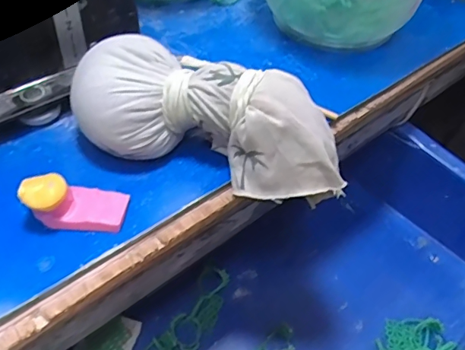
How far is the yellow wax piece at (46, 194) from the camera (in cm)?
21.4
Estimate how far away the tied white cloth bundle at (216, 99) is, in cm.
24.1
